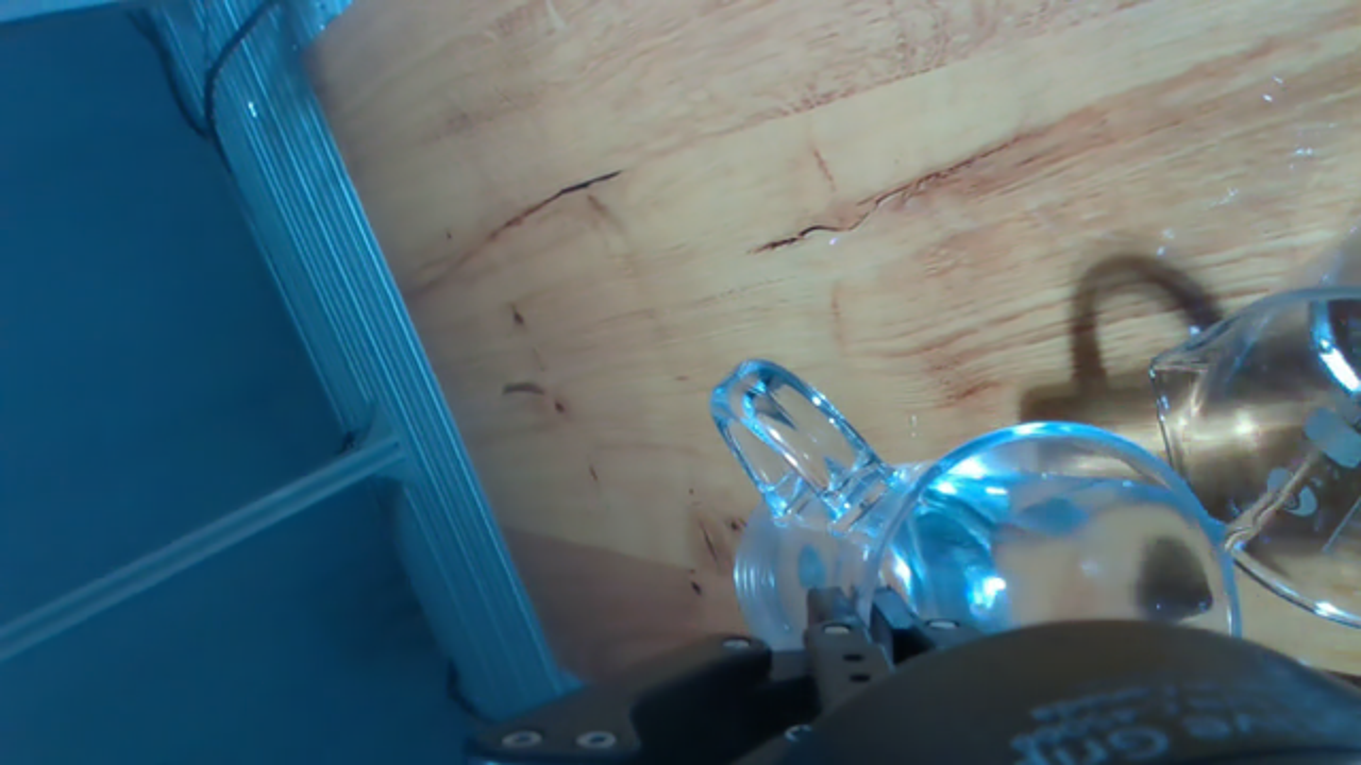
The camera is 0.327 m above the tabletop.
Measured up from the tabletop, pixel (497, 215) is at 0.000 m.
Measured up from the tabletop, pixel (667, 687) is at 0.277 m.
